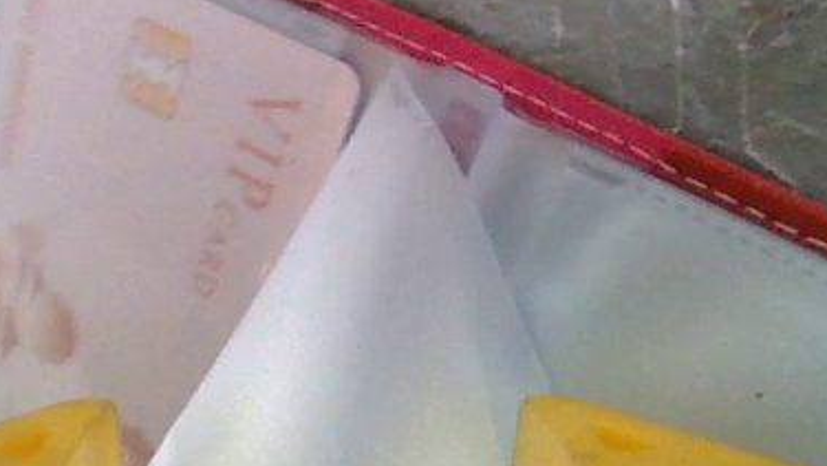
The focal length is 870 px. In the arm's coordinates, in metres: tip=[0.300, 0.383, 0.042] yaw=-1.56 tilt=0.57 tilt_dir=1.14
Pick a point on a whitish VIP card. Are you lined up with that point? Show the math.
Whitish VIP card: pixel (155, 135)
Spot straight below the gripper: (371, 381)
Gap right in the picture ≈ -0.034 m
Gap up in the picture ≈ 0.026 m
Picture right, in the arm's axes = (cos(yaw), sin(yaw)) = (cos(-1.56), sin(-1.56)) = (0.011, -1.000)
Picture up, in the arm's axes = (-sin(yaw), cos(yaw)) = (1.000, 0.011)
Move = gap right × picture right + gap up × picture up = -0.034 × (0.011, -1.000) + 0.026 × (1.000, 0.011) = (0.026, 0.034) m
Goal = tip + move = (0.300, 0.383) + (0.026, 0.034) = (0.326, 0.417) m
Length of the move = √(0.026² + 0.034²) = 0.043 m
Lined up (within 0.02 m)? 0.043 ≥ 0.02, so no
